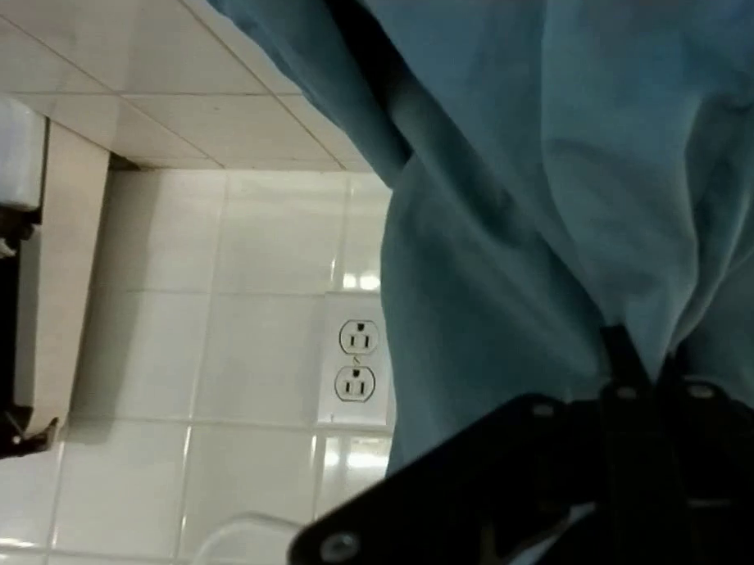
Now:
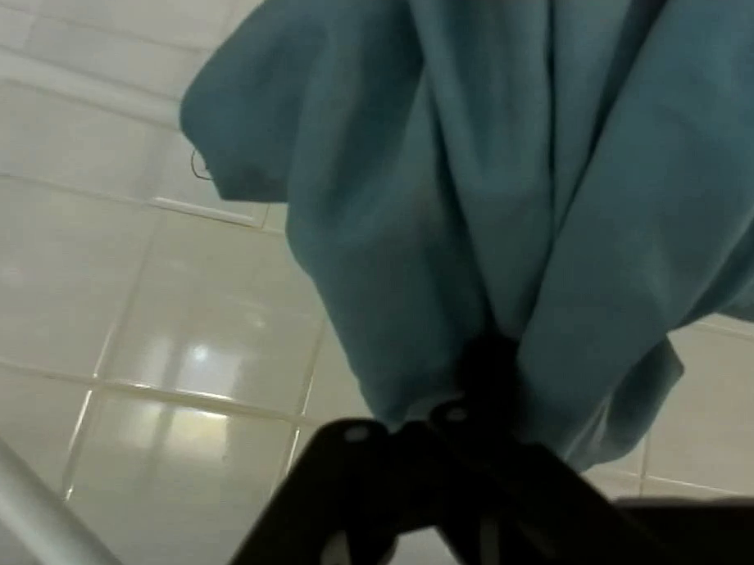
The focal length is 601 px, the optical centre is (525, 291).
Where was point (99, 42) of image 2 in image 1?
[251, 305]
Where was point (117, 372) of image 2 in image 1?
hidden
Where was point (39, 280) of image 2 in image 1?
[249, 498]
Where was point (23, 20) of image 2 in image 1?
[199, 300]
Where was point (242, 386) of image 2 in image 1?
hidden
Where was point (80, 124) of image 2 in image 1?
[252, 373]
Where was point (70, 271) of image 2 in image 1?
[267, 488]
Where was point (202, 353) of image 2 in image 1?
hidden
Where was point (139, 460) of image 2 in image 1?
out of view
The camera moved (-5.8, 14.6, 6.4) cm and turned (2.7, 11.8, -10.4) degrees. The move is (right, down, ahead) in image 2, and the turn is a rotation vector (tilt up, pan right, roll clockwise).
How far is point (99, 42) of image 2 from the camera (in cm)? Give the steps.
Same point in image 1: (251, 305)
Lens distortion: small
Corrected for the turn = (251, 305) rotated by (-2.7, -11.8, 10.4) degrees = (84, 269)
Parallax in y = 269 − 42 = 227 px
Pixels from centre = 269 − 291 = -22 px
Depth = (focal length × move down − pixels from centre × move ahead) / parallax = (601 × 14.6 − (-22) × 6.4) / 227 = (8774.6 − (-140.8)) / 227 = 8915.4 / 227 = 39.3 cm
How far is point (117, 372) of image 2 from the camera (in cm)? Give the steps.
Same point in image 1: hidden, so can't triangulate
Depth ≈ 35.9 cm
